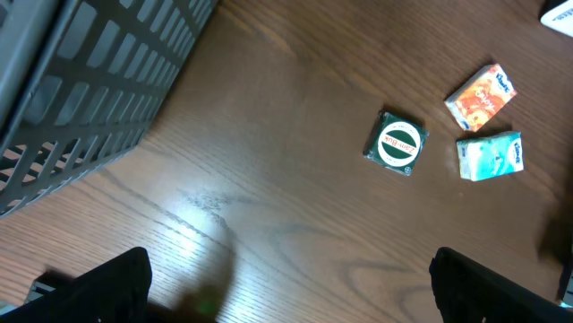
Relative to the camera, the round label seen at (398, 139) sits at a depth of 362 mm.
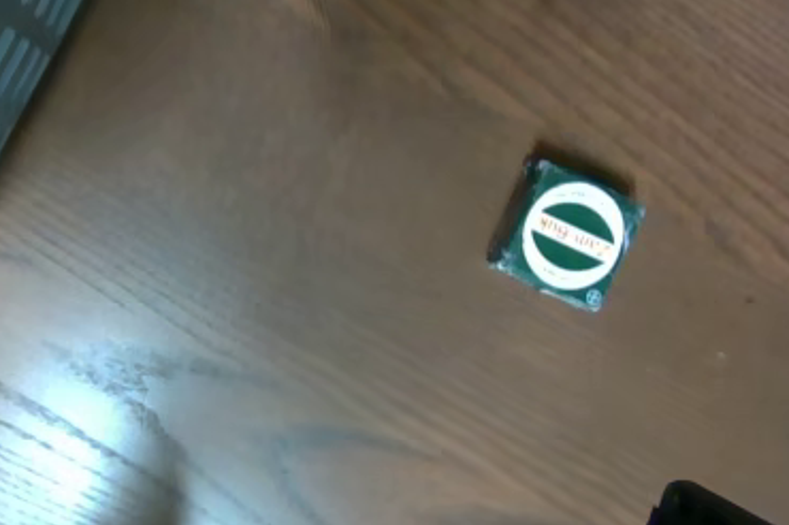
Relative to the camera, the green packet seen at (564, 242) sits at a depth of 362 mm.
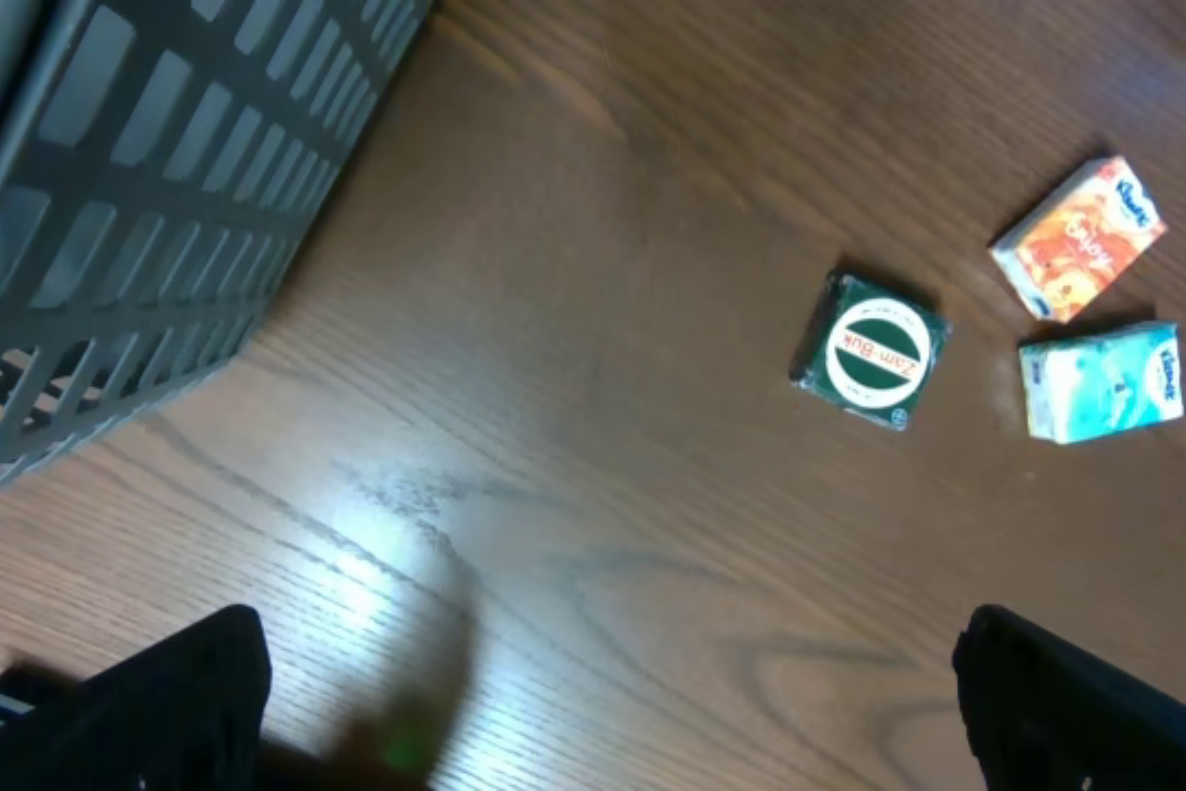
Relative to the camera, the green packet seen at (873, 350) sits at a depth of 362 mm.
